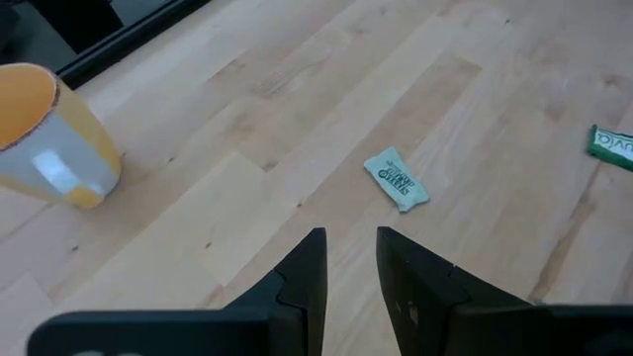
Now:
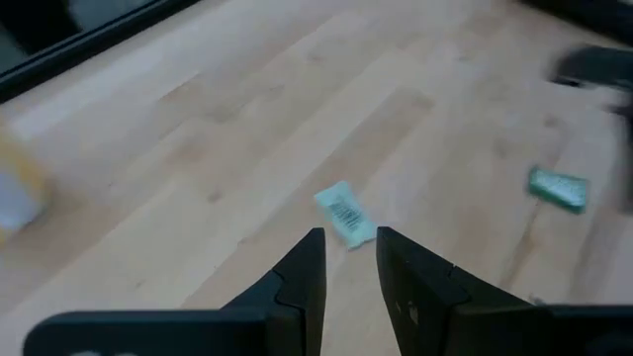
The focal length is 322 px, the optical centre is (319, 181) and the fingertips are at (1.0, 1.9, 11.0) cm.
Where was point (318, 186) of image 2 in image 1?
[367, 153]
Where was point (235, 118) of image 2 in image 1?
[282, 93]
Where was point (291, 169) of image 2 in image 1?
[339, 138]
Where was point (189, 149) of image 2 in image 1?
[240, 124]
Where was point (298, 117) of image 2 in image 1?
[342, 89]
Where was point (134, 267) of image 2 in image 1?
[200, 232]
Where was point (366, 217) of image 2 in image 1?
[416, 180]
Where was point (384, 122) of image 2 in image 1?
[429, 90]
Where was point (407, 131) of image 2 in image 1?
[454, 98]
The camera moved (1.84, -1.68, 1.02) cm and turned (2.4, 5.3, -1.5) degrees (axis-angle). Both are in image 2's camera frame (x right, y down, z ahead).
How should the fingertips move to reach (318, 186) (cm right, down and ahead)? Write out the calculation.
In image 1: (367, 153)
Lens distortion: small
Corrected for the turn = (367, 153) rotated by (-2.4, -5.3, 1.5) degrees = (337, 168)
Shift in x = 337 - 318 = 19 px
Pixels from centre = 337 - 319 = 18 px
Depth = (focal length * move right - pixels from centre * move ahead) / shift = (322 * 1.84 - 18 * 1.02) / 19 = (592.48 - 18.36) / 19 = 574.12 / 19 = 30.2 cm
Right of the camera = (x - centre x) * depth / focal length = (318 - 319) * 30.2 / 322 = -0.1 cm
Down from the camera = (y - centre y) * depth / focal length = (186 - 181) * 30.2 / 322 = 0.5 cm
Offset = (right, down, depth) - fingertips = (-0.1, 0.5, 30.2) - (1.0, 1.9, 11.0) = (-1.1, -1.4, 19.2) cm
Between the fingers? no
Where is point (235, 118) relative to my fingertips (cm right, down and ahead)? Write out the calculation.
In image 1: (282, 93)
Lens distortion: small
Corrected for the turn = (282, 93) rotated by (-2.4, -5.3, 1.5) degrees = (254, 105)
Shift in x = 254 - 235 = 19 px
Pixels from centre = 254 - 319 = -65 px
Depth = (focal length * move right - pixels from centre * move ahead) / shift = (322 * 1.84 - (-65) * 1.02) / 19 = (592.48 - (-66.3)) / 19 = 658.78 / 19 = 34.7 cm
Right of the camera = (x - centre x) * depth / focal length = (235 - 319) * 34.7 / 322 = -9.1 cm
Down from the camera = (y - centre y) * depth / focal length = (118 - 181) * 34.7 / 322 = -6.8 cm
Offset = (right, down, depth) - fingertips = (-9.1, -6.8, 34.7) - (1.0, 1.9, 11.0) = (-10.1, -8.7, 23.7) cm
Between the fingers? no
